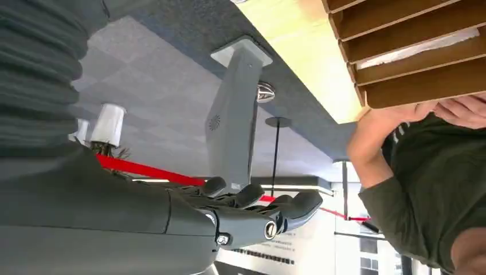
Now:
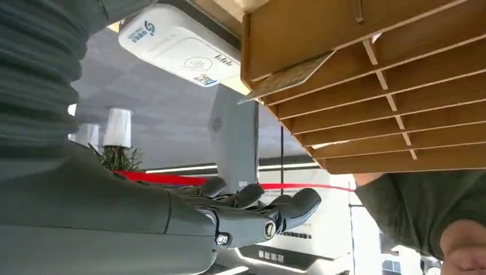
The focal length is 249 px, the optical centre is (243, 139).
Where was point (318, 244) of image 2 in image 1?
[301, 270]
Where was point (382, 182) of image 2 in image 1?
[391, 184]
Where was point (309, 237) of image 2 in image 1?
[291, 262]
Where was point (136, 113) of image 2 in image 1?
[129, 112]
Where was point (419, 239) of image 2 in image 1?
[427, 248]
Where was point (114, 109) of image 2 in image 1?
[107, 105]
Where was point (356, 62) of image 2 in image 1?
out of view
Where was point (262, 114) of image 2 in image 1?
[258, 127]
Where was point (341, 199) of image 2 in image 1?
[327, 225]
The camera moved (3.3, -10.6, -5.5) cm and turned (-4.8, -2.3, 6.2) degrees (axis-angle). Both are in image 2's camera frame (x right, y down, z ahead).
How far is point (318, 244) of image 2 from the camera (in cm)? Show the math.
In image 1: (301, 270)
Lens distortion: small
Without the rotation = (301, 270) rotated by (4.8, 2.3, -6.2) degrees = (322, 238)
Disparity in y = 238 - 244 = -6 px, too small to triangulate
Depth by eye: about 439.4 cm
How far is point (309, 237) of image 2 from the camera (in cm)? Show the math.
In image 1: (291, 262)
Lens distortion: small
Without the rotation = (291, 262) rotated by (4.8, 2.3, -6.2) degrees = (311, 232)
Disparity in y = 232 - 237 = -5 px, too small to triangulate
Depth by eye: about 452.2 cm
